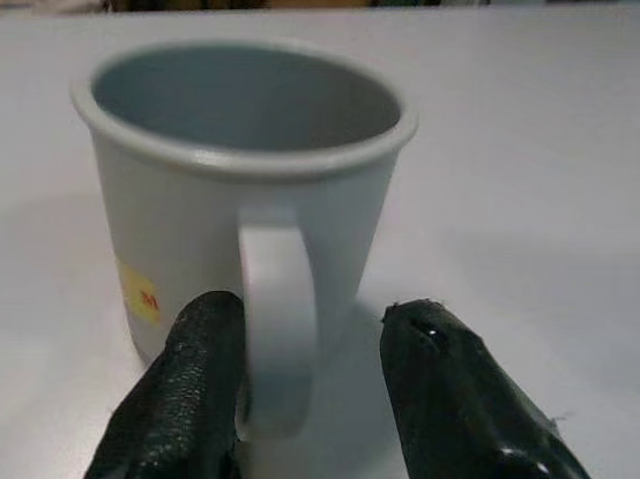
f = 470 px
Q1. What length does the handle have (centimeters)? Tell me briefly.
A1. Probably 4.7 cm.

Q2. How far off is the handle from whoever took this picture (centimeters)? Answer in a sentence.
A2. The handle sits about 8.8 cm away.

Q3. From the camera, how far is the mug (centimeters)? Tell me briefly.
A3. About 9.7 cm.

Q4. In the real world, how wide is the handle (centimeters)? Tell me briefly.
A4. Roughly 1.2 cm.

